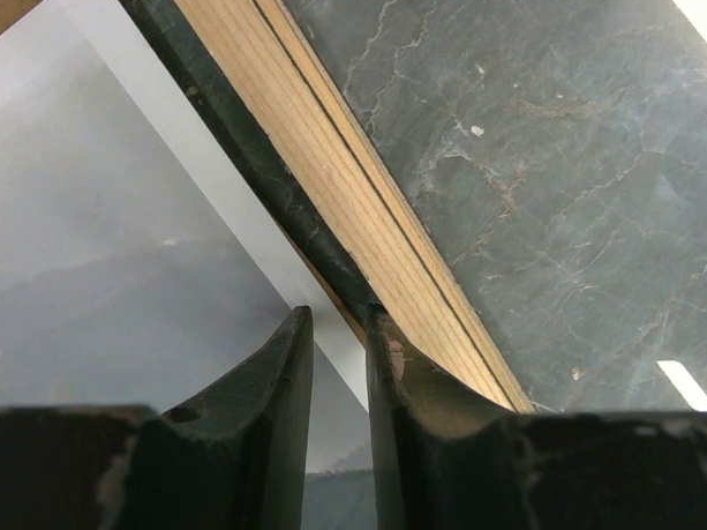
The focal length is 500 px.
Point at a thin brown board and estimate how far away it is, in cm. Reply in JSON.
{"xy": [240, 19], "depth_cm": 12.5}
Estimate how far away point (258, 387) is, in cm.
8.6
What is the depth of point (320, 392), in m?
0.16
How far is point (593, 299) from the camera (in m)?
0.16
